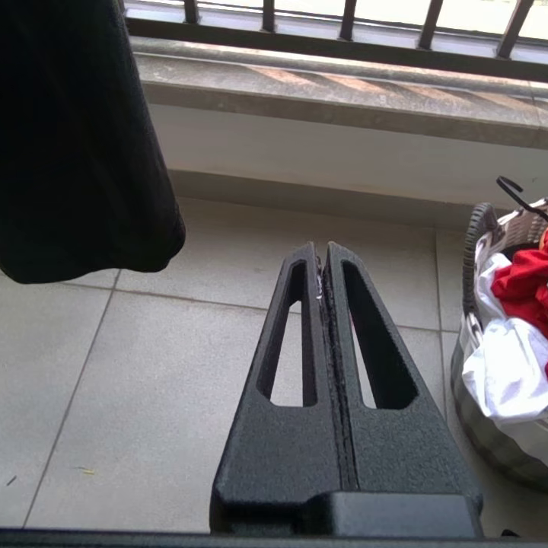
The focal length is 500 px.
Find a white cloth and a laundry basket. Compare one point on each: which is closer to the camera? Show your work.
White cloth: at (504, 377), depth ≈ 46.8 cm
Laundry basket: at (535, 451), depth ≈ 53.7 cm
Comparison: 46.8 < 53.7
Closer to the camera: white cloth
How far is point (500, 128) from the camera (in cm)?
79.8
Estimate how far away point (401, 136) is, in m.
0.845
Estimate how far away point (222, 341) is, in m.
0.873
